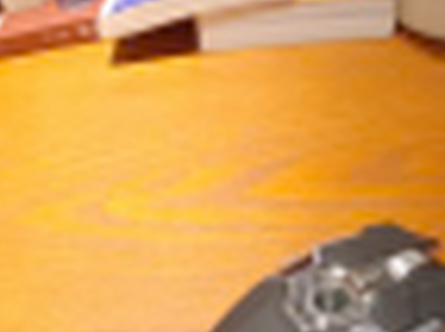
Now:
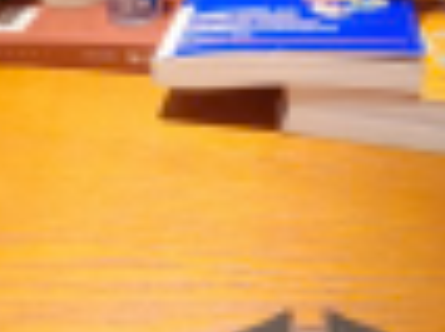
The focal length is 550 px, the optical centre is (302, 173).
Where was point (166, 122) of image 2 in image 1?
[115, 66]
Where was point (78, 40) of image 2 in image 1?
[38, 27]
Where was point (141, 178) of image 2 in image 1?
[104, 103]
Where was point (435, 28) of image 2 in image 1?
out of view
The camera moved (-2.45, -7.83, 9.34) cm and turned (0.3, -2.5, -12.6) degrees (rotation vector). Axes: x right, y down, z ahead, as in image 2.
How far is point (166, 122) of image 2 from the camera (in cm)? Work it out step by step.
In image 1: (115, 66)
Lens distortion: too large to triangulate
Depth by eye ≈ 32.0 cm
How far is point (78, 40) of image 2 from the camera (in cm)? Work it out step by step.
In image 1: (38, 27)
Lens distortion: too large to triangulate
Depth by eye ≈ 33.8 cm
